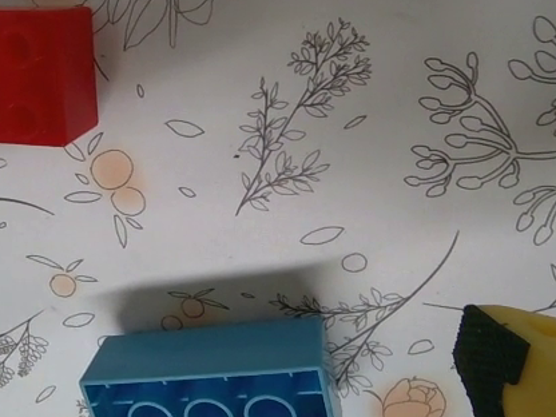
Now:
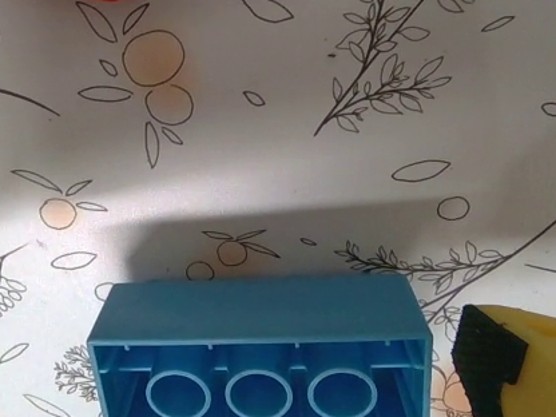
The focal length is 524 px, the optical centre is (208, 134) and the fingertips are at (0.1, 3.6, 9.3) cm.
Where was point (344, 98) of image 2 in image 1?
[252, 186]
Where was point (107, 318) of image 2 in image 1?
[95, 364]
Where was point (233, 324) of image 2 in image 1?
[183, 364]
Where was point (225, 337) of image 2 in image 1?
[175, 375]
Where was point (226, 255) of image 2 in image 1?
[188, 309]
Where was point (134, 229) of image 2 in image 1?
[117, 293]
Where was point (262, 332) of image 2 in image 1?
[202, 369]
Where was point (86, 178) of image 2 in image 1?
[78, 258]
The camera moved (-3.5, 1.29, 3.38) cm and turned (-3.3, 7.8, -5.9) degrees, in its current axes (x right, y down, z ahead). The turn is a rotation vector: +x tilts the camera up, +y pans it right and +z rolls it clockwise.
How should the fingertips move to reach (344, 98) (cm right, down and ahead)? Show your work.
Same point in image 1: (252, 186)
Lens distortion: small
With the camera's turn undone = (252, 186) rotated by (3.3, -7.8, 5.9) degrees = (177, 156)
Shift in x = 177 − 344 = -167 px
Pixels from centre = 177 − 208 = -31 px
Depth = (focal length × move right − pixels from centre × move ahead) / shift = (524 × (-3.5) − (-31) × 3.38) / (-167) = (-1834 − (-104.78)) / (-167) = -1729.22 / (-167) = 10.4 cm
Right of the camera = (x − centre x) × depth / focal length = (344 − 208) × 10.4 / 524 = 2.7 cm
Down from the camera = (y − centre y) × depth / focal length = (98 − 134) × 10.4 / 524 = -0.7 cm
Offset = (right, down, depth) − fingertips = (2.7, -0.7, 10.4) − (0.1, 3.6, 9.3) = (2.6, -4.3, 1.1) cm
If I closed now, would that point be between the fingertips? no
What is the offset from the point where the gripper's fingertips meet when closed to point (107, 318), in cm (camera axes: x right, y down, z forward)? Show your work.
Same point in image 1: (95, 364)
Lens distortion: small
With the camera's turn undone = (95, 364) rotated by (3.3, -7.8, 5.9) degrees = (-1, 321)
Shift in x = -1 − 107 = -108 px
Pixels from centre = -1 − 208 = -209 px
Depth = (focal length × move right − pixels from centre × move ahead) / shift = (524 × (-3.5) − (-209) × 3.38) / (-108) = (-1834 − (-706.42)) / (-108) = -1127.58 / (-108) = 10.4 cm
Right of the camera = (x − centre x) × depth / focal length = (107 − 208) × 10.4 / 524 = -2.0 cm
Down from the camera = (y − centre y) × depth / focal length = (318 − 134) × 10.4 / 524 = 3.7 cm
Offset = (right, down, depth) − fingertips = (-2.0, 3.7, 10.4) − (0.1, 3.6, 9.3) = (-2.1, 0.1, 1.1) cm
If I closed now, would that point be between the fingertips? maybe
